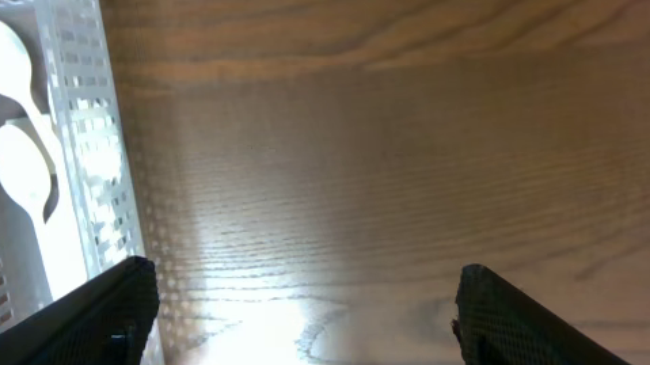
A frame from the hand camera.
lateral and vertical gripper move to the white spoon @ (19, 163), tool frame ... left by 205 millimetres / down by 78 millimetres
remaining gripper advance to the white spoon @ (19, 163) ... 203 millimetres
